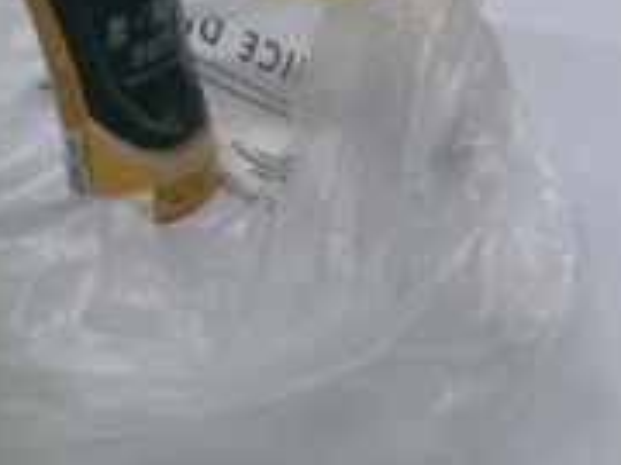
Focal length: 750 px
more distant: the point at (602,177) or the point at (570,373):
the point at (602,177)
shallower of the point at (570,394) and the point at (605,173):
the point at (570,394)
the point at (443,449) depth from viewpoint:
21.2 centimetres
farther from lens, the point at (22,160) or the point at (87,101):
the point at (22,160)
